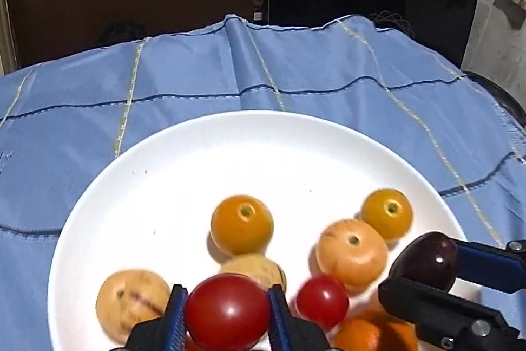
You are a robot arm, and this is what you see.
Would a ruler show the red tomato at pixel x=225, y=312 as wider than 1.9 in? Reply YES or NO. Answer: NO
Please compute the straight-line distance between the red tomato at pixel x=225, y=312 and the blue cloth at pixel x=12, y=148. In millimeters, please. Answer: 293 mm
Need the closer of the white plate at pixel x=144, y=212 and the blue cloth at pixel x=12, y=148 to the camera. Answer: the white plate
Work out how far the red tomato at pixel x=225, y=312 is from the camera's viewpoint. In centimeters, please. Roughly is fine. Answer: 10 cm
